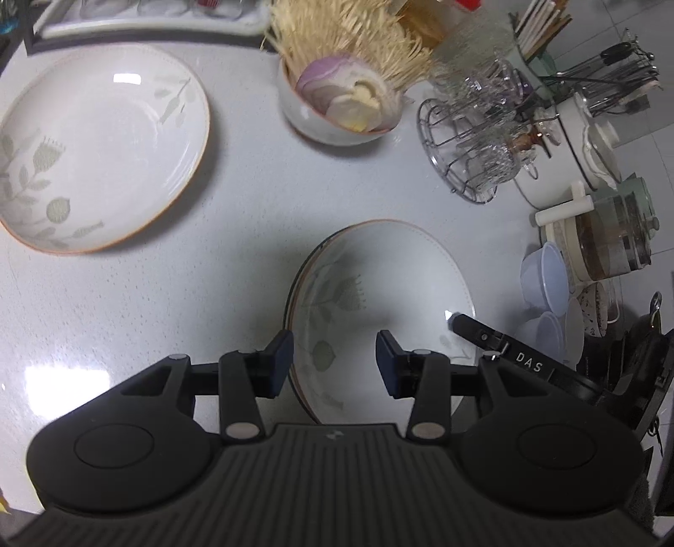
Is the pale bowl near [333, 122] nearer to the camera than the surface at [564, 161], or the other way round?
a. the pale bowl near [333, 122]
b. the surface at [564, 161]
a. the pale bowl near [333, 122]
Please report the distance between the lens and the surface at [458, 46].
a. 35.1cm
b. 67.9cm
a. 35.1cm
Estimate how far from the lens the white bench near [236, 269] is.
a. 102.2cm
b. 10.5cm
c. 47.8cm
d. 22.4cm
d. 22.4cm
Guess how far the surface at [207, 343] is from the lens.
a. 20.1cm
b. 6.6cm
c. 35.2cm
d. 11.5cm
a. 20.1cm
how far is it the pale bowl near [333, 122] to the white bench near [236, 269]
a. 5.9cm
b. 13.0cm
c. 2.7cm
b. 13.0cm
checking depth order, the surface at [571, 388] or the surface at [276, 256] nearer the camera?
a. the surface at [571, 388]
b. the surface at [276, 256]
a. the surface at [571, 388]
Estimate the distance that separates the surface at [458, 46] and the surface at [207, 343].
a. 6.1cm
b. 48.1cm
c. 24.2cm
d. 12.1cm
b. 48.1cm
